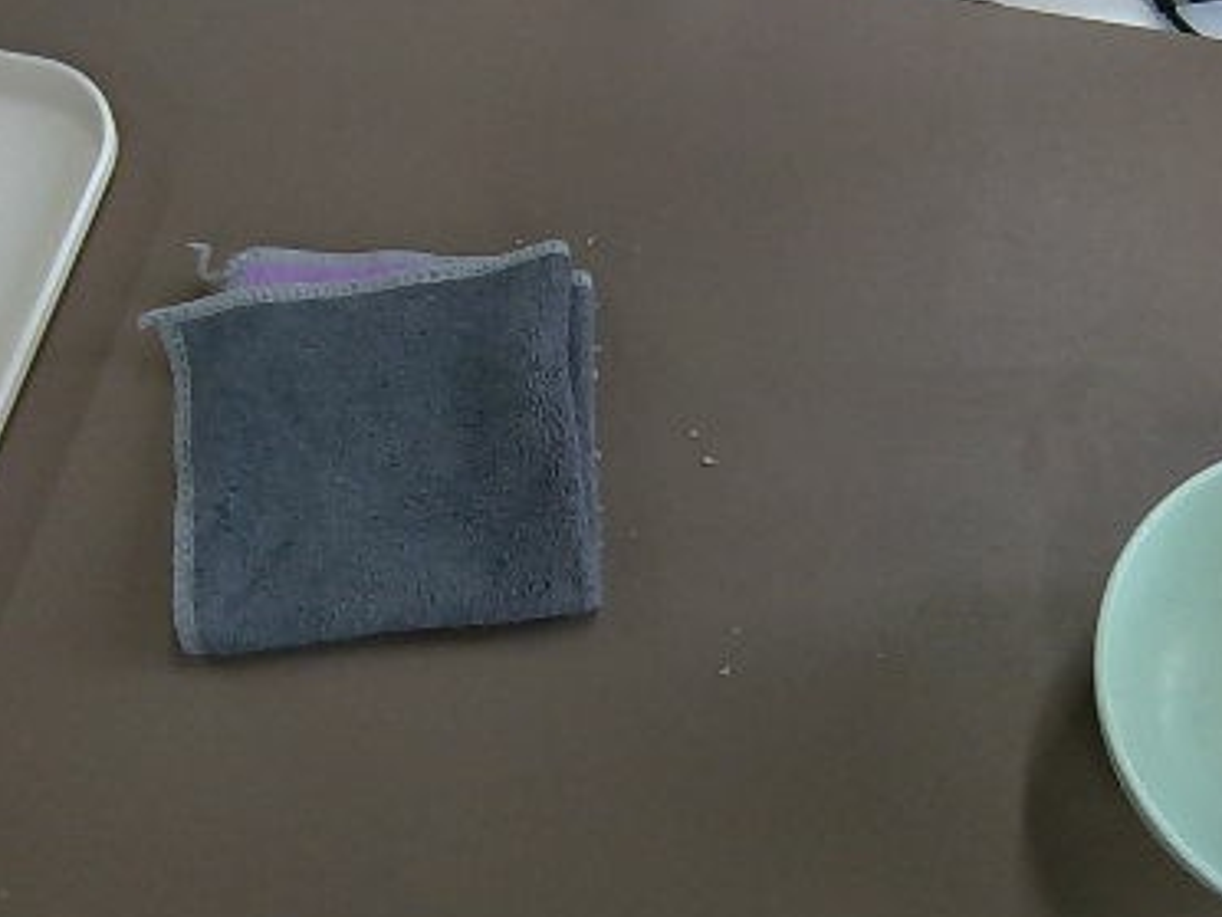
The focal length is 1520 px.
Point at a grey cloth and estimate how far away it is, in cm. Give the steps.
Position in the image: (382, 428)
Opposite edges: (174, 466), (592, 421)
Apparent size = √((592 − 174)² + (466 − 421)²) = 420 px
Physical size ≈ 12.5 cm
Depth = focal length × physical size / apparent size = 1520 × 12.5 / 420 = 45.2 cm
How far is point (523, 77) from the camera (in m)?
0.524
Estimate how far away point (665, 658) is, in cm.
45.0
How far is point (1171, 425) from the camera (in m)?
0.484
